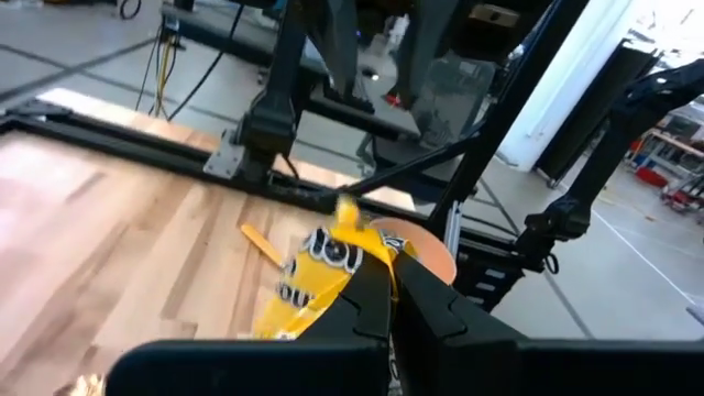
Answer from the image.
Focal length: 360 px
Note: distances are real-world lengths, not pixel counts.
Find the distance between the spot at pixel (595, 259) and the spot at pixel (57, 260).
3.60 m.

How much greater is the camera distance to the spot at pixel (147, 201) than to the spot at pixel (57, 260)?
0.13 m.

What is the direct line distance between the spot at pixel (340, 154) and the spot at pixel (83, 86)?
1.76 m.

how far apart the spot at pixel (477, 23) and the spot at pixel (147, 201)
0.50 m.

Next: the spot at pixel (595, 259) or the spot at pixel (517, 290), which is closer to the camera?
The spot at pixel (517, 290).

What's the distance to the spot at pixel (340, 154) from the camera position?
2.71 m.

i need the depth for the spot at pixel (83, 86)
2.30 m.

